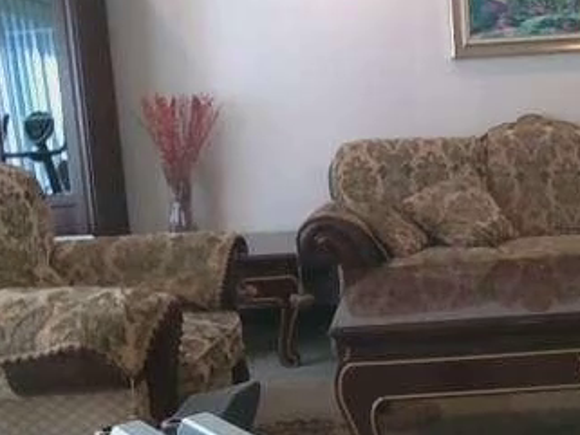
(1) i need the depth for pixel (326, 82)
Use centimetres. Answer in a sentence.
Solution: The camera sees pixel (326, 82) at a depth of 378.4 cm.
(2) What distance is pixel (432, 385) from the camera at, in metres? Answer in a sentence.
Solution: Looking through the camera, pixel (432, 385) is about 1.750 m away.
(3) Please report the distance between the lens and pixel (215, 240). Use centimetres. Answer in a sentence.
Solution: From the viewpoint of this photo, pixel (215, 240) is 250.1 cm away.
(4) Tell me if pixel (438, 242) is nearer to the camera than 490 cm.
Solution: Yes
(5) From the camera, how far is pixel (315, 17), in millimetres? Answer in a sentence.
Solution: Pixel (315, 17) has a depth from the camera of 3760 mm.
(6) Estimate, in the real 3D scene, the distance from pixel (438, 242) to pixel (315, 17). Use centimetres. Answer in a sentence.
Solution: The direct distance between pixel (438, 242) and pixel (315, 17) works out to 140.0 cm.
